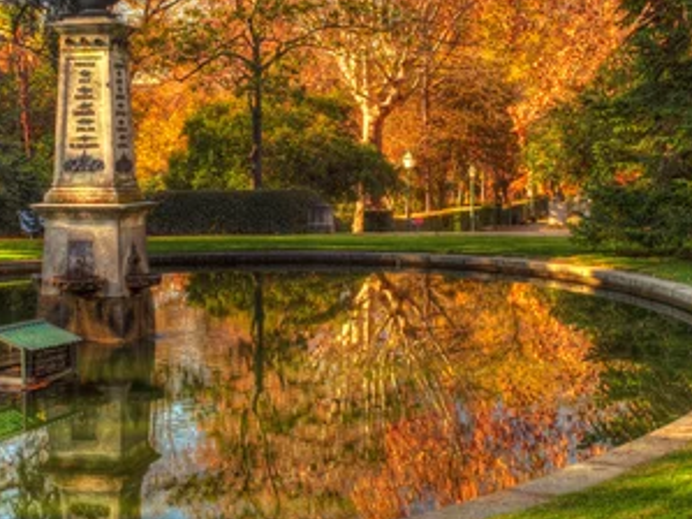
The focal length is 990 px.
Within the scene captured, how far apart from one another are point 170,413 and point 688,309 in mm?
7853

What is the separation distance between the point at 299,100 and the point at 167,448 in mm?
23252

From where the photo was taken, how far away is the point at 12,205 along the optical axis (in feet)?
58.2

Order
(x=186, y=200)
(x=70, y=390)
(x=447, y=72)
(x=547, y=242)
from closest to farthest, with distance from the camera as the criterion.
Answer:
(x=70, y=390)
(x=547, y=242)
(x=186, y=200)
(x=447, y=72)

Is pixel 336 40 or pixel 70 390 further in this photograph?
pixel 336 40

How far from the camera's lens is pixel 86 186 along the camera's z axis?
39.4 feet

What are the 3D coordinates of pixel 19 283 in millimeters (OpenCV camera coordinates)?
(-6049, 450, 18028)

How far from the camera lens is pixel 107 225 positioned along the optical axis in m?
11.9

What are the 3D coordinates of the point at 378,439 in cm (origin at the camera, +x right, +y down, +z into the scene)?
(24, 134, 751)

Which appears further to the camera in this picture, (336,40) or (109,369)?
(336,40)

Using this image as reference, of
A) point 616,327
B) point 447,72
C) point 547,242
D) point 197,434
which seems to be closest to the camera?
point 197,434

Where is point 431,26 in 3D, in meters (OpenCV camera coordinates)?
(3.01, -8.23, 34.85)

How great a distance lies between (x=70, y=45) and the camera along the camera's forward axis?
12055 millimetres

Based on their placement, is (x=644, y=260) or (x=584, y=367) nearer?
(x=584, y=367)

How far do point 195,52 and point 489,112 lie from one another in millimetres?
20207

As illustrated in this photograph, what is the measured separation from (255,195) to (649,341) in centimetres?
1855

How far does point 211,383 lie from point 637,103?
11.5 metres

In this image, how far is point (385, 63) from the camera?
109 feet

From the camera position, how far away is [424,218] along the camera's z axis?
39.0 m

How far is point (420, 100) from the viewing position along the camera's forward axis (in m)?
43.4

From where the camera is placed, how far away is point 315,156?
110 ft

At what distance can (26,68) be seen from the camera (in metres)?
31.6

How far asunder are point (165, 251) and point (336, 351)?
11456mm
